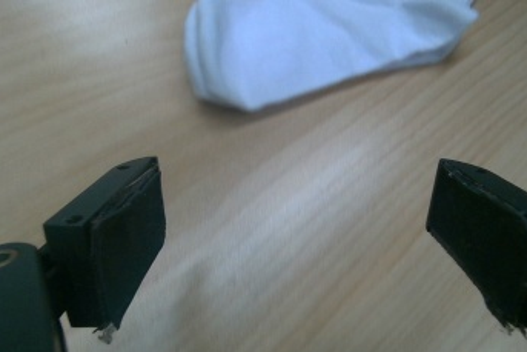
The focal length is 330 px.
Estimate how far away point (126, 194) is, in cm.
8.2
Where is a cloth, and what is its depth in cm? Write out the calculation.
Location: (274, 49)
Opposite edges: (186, 55), (446, 55)
Span in pixels = 446 - 186 = 260 px
Real span ~ 16.3 cm
Distance from the camera = focal length * real span / span in pixels = 330 * 16.3 / 260 = 20.7 cm
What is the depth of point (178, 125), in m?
0.172
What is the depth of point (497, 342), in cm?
13.9
